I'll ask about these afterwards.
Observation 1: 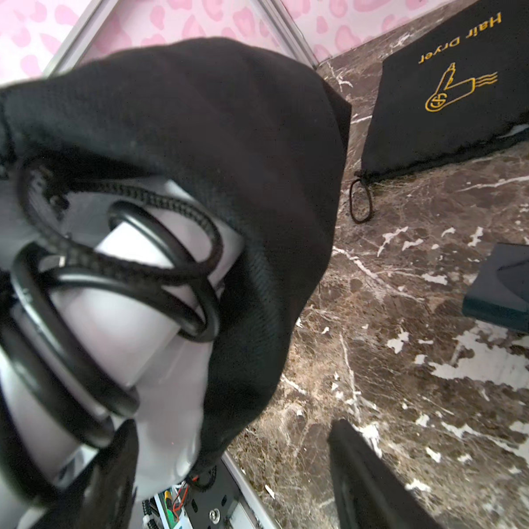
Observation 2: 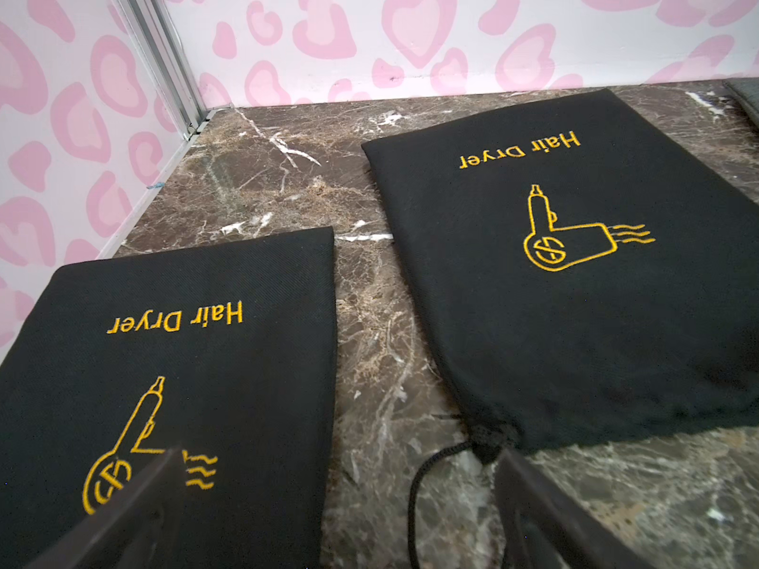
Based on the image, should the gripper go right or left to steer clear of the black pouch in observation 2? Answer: left
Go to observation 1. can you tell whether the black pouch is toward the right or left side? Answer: right
